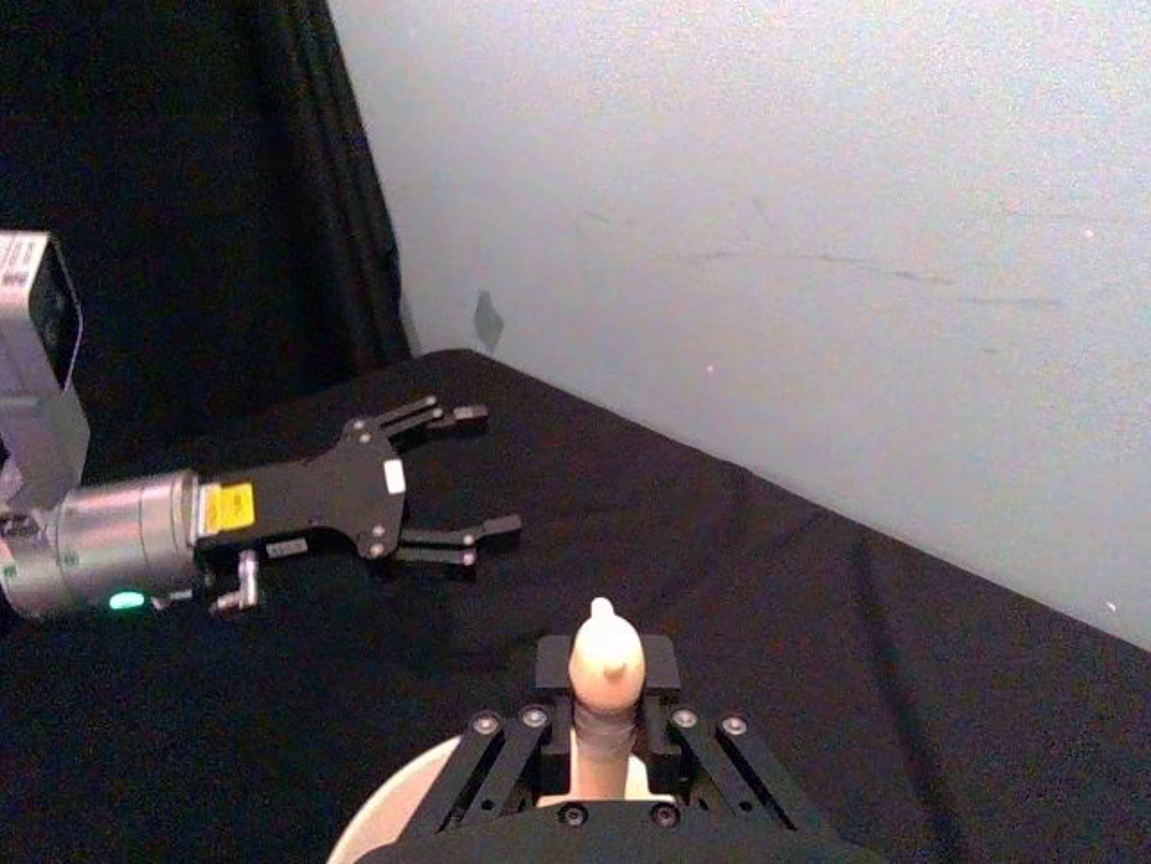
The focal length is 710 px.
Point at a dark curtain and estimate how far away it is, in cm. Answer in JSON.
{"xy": [164, 200], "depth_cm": 79.4}
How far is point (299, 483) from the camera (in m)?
0.341
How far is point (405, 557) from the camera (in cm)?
32.6
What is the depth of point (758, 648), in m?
0.396
